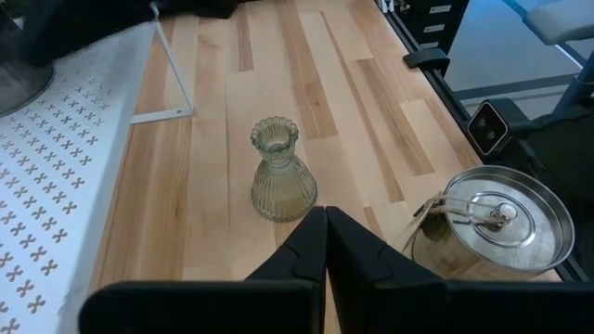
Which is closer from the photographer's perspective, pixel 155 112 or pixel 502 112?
pixel 502 112

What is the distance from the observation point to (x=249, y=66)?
0.455 metres

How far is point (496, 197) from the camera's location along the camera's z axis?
0.210 meters

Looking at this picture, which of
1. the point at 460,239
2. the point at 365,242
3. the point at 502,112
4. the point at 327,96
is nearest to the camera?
the point at 365,242

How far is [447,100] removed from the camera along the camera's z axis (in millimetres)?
374

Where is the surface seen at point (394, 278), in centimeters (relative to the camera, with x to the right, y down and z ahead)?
(1.9, 2.1, 5.8)

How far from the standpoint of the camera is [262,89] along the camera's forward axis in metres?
0.418

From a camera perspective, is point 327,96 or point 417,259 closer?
point 417,259

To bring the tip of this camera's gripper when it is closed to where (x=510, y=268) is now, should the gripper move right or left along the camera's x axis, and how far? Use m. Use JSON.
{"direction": "right", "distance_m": 0.116}

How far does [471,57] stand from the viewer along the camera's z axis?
5.670 feet

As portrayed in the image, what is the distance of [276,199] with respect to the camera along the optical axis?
294mm

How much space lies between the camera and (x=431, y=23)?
2.580 ft

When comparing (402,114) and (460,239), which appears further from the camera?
(402,114)

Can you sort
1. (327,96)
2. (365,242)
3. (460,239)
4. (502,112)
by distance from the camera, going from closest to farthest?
(365,242)
(460,239)
(502,112)
(327,96)

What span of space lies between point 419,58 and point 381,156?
0.178m

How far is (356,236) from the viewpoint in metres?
0.080

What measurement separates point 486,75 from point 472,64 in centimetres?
11.5

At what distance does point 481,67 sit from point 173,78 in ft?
5.782

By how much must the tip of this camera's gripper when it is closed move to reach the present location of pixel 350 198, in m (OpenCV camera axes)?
(0.041, 0.008, 0.195)

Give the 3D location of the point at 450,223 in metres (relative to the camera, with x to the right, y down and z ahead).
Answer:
(0.100, 0.034, 0.198)

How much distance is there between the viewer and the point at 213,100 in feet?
1.363

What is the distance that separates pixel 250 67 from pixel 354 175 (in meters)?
0.247

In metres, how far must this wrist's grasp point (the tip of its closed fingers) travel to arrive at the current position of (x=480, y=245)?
0.137

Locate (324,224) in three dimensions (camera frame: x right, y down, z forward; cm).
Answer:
(0.7, 1.6, 8.9)

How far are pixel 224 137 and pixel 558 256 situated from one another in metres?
0.328

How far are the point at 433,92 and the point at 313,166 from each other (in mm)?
191

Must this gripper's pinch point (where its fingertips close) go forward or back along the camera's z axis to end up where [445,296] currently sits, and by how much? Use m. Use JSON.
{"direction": "back", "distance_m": 0.074}
